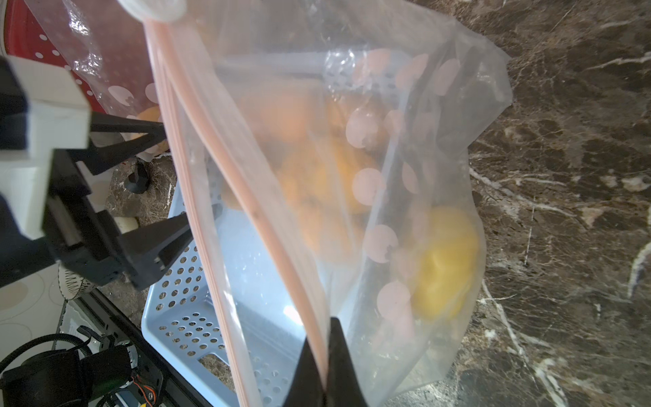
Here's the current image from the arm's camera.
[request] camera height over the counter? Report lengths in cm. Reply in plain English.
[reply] The lens's height over the counter is 26.4 centimeters.
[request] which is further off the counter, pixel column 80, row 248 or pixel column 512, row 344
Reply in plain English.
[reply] Of pixel column 80, row 248 and pixel column 512, row 344, pixel column 80, row 248 is higher.
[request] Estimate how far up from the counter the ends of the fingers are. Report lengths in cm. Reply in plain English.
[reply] To bring its tips level with the counter, the hand must descend 17.2 centimeters.
